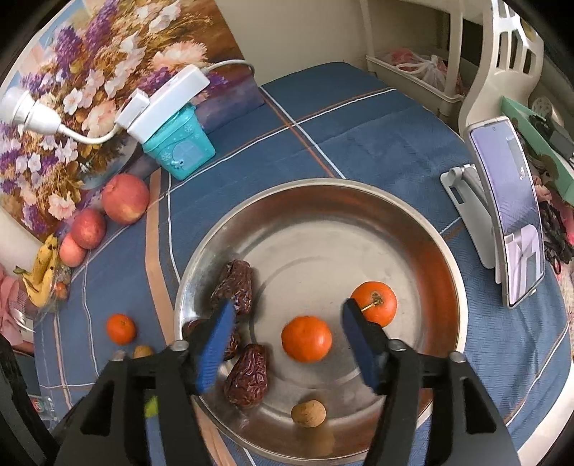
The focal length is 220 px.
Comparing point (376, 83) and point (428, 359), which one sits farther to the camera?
point (376, 83)

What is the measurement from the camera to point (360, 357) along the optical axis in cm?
7.9

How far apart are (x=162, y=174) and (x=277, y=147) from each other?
0.20m

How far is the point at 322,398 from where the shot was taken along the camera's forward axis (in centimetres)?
14.4

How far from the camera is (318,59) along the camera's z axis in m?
0.32

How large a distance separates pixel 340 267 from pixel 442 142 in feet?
0.68

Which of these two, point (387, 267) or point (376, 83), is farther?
point (376, 83)

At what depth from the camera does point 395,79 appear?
28.6 cm

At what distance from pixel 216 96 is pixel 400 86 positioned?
32.9 cm

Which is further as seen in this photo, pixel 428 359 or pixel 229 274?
pixel 229 274

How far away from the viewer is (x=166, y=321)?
202 millimetres

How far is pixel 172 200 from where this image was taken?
0.26m

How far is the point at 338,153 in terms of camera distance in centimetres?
22.5

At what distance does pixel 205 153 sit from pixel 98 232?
0.24m

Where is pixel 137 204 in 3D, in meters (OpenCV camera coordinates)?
(-0.209, -0.060, 0.257)

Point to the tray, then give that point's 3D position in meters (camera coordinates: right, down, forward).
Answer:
(423, 229), at (0.104, -0.012, 0.142)

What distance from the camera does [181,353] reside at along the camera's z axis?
0.227 ft

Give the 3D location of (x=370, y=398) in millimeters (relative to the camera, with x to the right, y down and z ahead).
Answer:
(66, 120, 134)
